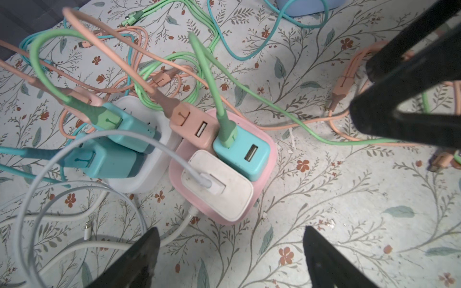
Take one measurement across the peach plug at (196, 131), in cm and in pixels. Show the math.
Physical span ≈ 2.5 cm
Endpoints: (190, 142), (207, 113)
Apparent span = sqrt((207 - 190)^2 + (142 - 113)^2) = 34 px
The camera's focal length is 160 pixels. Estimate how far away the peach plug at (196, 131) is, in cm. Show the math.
Distance from the camera = focal length * physical span / apparent span = 160 * 2.5 / 34 = 11.8 cm
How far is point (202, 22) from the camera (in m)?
0.260
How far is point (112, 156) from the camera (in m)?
0.138
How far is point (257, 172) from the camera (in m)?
0.115
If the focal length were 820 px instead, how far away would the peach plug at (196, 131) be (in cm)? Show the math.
Distance from the camera = focal length * physical span / apparent span = 820 * 2.5 / 34 = 60.3 cm
